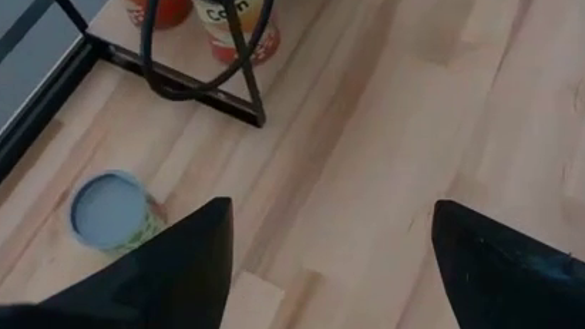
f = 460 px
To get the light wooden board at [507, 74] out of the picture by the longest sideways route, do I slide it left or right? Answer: left
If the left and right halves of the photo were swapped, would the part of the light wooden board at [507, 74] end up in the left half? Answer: yes
